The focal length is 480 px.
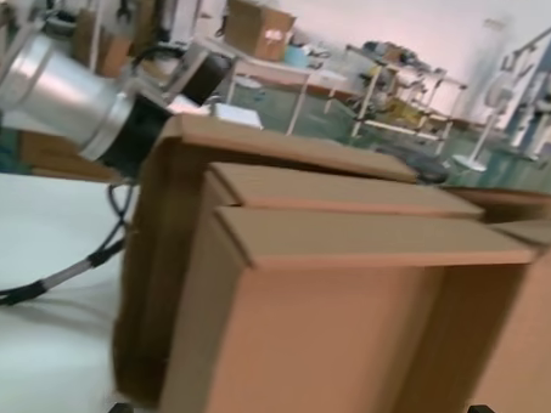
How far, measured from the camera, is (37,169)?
1.603m

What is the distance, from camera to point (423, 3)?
5.347 m

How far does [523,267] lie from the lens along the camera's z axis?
0.907 feet

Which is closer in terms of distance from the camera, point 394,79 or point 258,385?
point 258,385

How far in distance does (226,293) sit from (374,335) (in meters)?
0.142

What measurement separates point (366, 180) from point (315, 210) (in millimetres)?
80

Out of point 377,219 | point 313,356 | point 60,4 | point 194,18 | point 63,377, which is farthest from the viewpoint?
point 194,18

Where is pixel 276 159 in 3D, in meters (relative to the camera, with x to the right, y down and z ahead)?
(0.001, -0.032, 0.331)

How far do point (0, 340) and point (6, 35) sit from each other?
0.861ft

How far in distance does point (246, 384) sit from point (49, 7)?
4.156m

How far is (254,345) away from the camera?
271mm

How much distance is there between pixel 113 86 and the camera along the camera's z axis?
400mm

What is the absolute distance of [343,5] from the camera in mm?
5123

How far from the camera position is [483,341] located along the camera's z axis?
0.296 metres

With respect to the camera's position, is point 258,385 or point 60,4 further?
point 60,4

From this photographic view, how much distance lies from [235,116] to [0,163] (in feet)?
3.329

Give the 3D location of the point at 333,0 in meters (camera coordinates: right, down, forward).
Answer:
(0.614, -2.176, 5.076)

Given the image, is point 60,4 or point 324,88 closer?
point 60,4

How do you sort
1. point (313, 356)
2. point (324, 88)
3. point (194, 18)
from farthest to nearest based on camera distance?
point (324, 88) > point (194, 18) > point (313, 356)

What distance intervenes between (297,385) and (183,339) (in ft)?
0.260

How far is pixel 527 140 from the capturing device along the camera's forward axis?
19.527 ft

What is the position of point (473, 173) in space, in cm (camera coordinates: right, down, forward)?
(194.1, -32.6, 471.6)

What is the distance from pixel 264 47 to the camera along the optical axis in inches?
109.74
